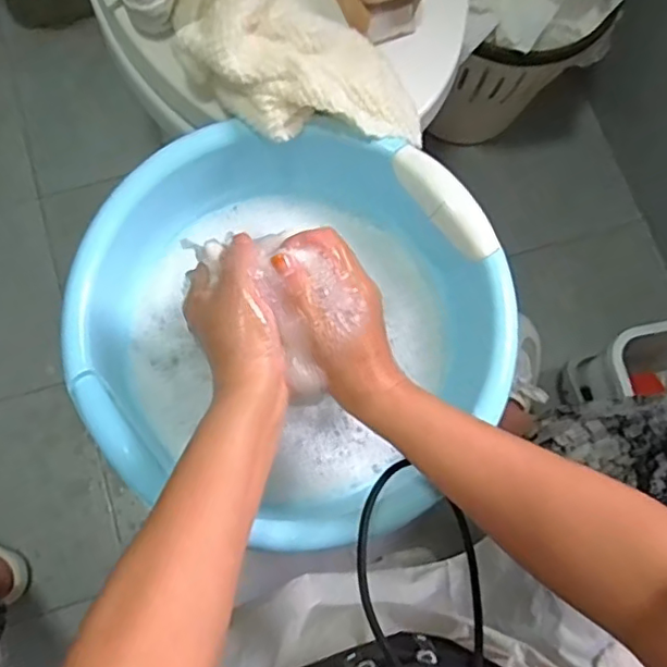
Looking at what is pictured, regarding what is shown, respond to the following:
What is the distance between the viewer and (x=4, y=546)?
83.2cm

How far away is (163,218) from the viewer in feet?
1.77

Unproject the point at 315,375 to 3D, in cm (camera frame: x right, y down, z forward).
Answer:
(-1.3, 2.8, 41.4)

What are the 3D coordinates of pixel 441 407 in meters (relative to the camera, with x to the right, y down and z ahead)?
(0.068, 0.048, 0.420)

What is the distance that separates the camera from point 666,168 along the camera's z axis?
990 millimetres

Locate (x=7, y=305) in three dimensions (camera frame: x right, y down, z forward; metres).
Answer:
(-0.499, -0.043, 0.944)

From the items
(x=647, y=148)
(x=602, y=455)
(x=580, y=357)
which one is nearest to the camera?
(x=602, y=455)

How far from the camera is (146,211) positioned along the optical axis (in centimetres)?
52.3

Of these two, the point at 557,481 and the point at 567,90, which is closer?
the point at 557,481

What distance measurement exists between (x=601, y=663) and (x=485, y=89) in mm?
715

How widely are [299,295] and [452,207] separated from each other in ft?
0.61

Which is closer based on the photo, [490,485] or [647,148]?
[490,485]

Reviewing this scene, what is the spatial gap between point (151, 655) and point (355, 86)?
17.33 inches

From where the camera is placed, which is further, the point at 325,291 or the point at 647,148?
the point at 647,148

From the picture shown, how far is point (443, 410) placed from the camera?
1.371ft

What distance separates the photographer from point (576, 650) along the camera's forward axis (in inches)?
19.01

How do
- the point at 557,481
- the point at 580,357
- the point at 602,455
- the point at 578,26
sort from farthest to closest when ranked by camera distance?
the point at 580,357
the point at 578,26
the point at 602,455
the point at 557,481

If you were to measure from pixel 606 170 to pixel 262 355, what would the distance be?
0.91 metres

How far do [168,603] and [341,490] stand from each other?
21.9 centimetres

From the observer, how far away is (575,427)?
2.182ft

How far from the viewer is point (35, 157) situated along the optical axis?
0.99 meters

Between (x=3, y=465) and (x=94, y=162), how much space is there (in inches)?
19.07

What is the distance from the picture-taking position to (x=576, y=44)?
821 millimetres
